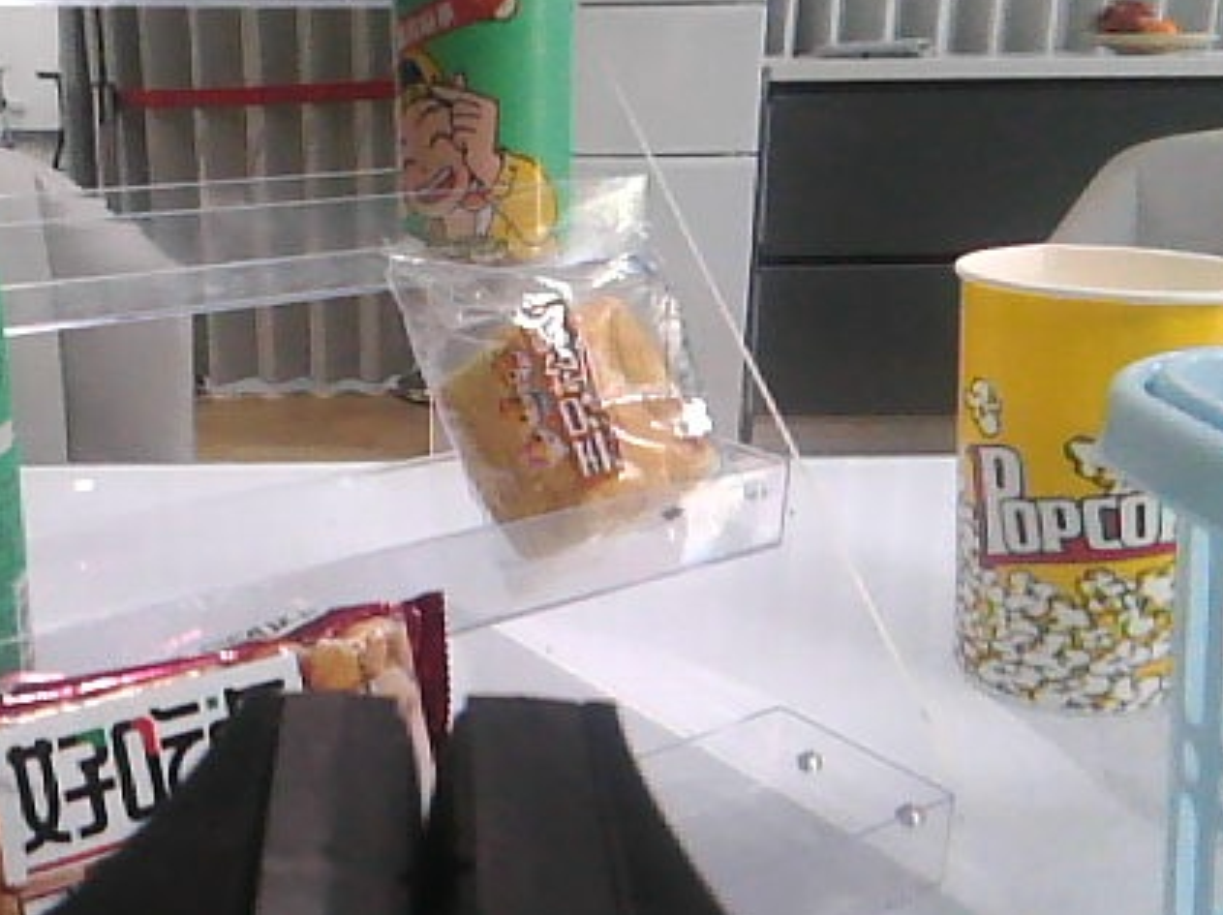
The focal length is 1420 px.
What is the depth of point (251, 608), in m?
0.385
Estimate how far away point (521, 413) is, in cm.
46.0
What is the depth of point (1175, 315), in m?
0.525
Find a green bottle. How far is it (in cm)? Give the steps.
Location: (480, 30)
Opposite edges: (393, 46), (573, 46)
Apparent span = 573 - 393 = 180 px
Real span ≈ 6.4 cm
Depth = focal length × real span / apparent span = 1420 × 6.4 / 180 = 50.5 cm
